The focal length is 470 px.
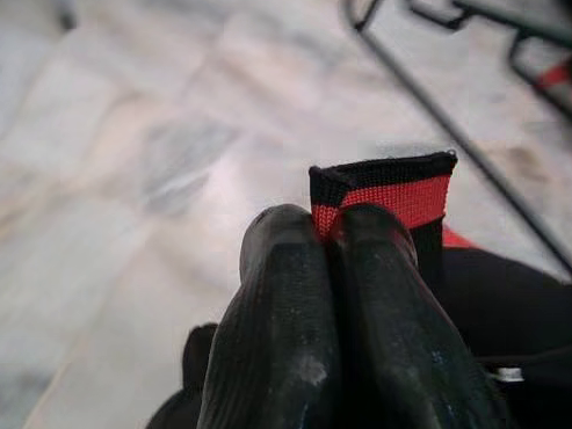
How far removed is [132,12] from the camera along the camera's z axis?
994 millimetres

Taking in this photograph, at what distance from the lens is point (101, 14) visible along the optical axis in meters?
0.97

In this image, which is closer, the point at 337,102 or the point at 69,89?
the point at 69,89

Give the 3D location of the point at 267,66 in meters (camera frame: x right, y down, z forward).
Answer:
(-0.041, -0.328, 1.031)

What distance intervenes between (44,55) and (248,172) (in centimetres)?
45.6

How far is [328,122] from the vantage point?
1011 mm

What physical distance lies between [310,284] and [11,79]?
0.98 meters

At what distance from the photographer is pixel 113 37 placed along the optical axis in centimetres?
95.2

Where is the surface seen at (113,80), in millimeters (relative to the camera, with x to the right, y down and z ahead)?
(-338, -262, 910)

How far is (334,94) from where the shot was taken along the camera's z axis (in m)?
1.05

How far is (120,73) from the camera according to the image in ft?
3.02

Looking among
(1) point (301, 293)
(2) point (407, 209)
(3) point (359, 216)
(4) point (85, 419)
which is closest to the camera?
(1) point (301, 293)

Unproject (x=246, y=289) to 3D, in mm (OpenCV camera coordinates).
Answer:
(-6, 11, 71)

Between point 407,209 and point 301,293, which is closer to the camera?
point 301,293

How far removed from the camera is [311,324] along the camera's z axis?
61 mm

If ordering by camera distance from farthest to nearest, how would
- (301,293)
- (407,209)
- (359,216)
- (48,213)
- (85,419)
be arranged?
1. (48,213)
2. (85,419)
3. (407,209)
4. (359,216)
5. (301,293)

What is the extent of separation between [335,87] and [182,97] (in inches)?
13.78

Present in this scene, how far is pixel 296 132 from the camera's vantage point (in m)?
0.97

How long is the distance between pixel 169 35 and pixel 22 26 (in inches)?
11.13

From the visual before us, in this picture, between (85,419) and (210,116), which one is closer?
(85,419)

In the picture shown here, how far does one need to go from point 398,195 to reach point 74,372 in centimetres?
70.0

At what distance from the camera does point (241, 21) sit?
3.517 ft

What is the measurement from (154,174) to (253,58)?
363 millimetres
